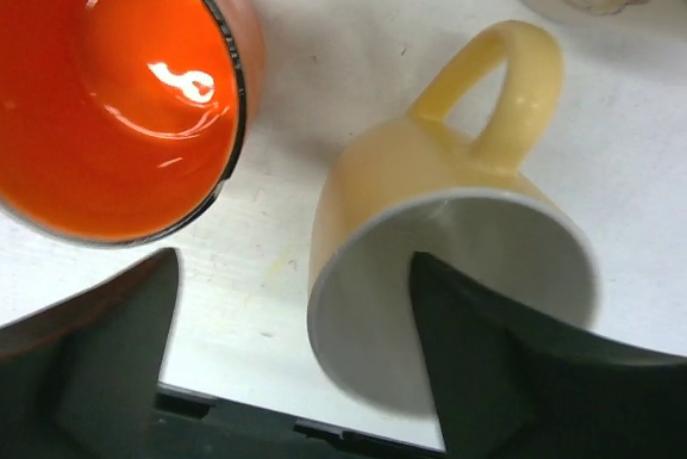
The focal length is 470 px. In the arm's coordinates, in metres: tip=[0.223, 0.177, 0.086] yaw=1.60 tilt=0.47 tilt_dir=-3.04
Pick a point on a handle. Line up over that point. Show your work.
Handle: at (524, 110)
Where the gripper would land: (302, 175)
Gap right in the image ≈ 0.057 m
Gap up in the image ≈ 0.052 m
Image right, in the arm's axes = (cos(yaw), sin(yaw)) = (cos(1.60), sin(1.60)) = (-0.029, 1.000)
Image up, in the arm's axes = (-sin(yaw), cos(yaw)) = (-1.000, -0.029)
Move = gap right · image right + gap up · image up = 0.057 · (-0.029, 1.000) + 0.052 · (-1.000, -0.029) = (-0.054, 0.055) m
Goal = tip + move = (0.223, 0.177) + (-0.054, 0.055) = (0.169, 0.232) m
Length of the move = √((-0.054)² + 0.055²) = 0.077 m
Lined up before moving (within 0.02 m)? 0.077 ≥ 0.02, so no
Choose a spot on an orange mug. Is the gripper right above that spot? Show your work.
Orange mug: at (95, 53)
Where the gripper would land: (302, 175)
Gap right in the image ≈ -0.084 m
Gap up in the image ≈ 0.056 m
Image right, in the arm's axes = (cos(yaw), sin(yaw)) = (cos(1.60), sin(1.60)) = (-0.029, 1.000)
Image up, in the arm's axes = (-sin(yaw), cos(yaw)) = (-1.000, -0.029)
Move = gap right · image right + gap up · image up = -0.084 · (-0.029, 1.000) + 0.056 · (-1.000, -0.029) = (-0.054, -0.086) m
Goal = tip + move = (0.223, 0.177) + (-0.054, -0.086) = (0.169, 0.091) m
Length of the move = √((-0.054)² + (-0.086)²) = 0.102 m
Lined up (within 0.02 m)? 0.102 ≥ 0.02, so no
